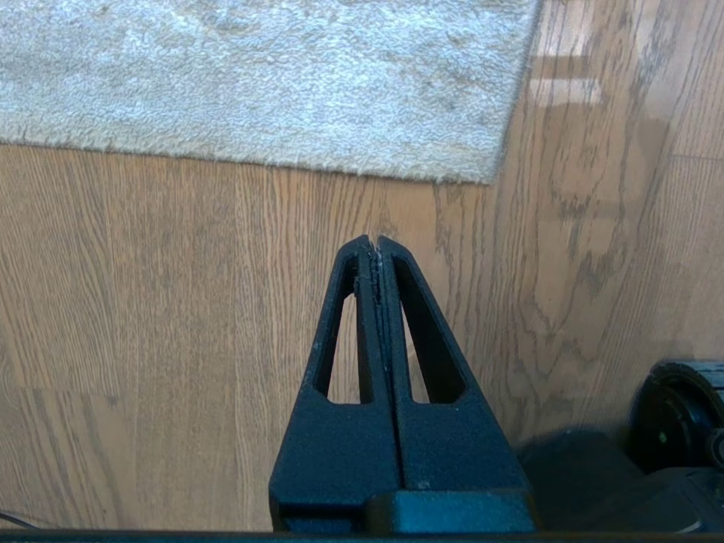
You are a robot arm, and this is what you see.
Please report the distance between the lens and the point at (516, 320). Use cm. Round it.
That's 51 centimetres.
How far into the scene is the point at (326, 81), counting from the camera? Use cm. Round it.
Looks like 40 centimetres.
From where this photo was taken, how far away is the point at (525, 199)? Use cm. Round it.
The point at (525, 199) sits about 46 centimetres away.
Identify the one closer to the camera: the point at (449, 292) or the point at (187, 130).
The point at (187, 130) is nearer.
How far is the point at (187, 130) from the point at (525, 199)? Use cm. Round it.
Roughly 31 centimetres in a straight line.
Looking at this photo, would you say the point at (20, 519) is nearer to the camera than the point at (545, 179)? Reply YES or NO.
NO
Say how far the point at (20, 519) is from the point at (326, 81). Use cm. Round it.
~71 centimetres
